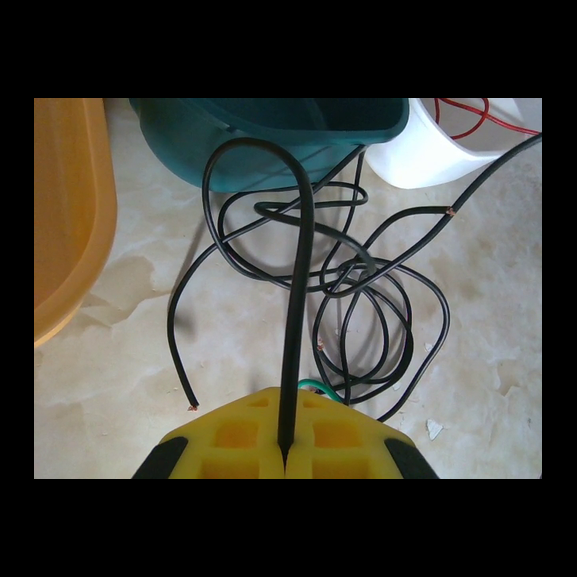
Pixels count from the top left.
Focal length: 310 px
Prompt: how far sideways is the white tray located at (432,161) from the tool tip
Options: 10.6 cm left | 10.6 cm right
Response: 10.6 cm right

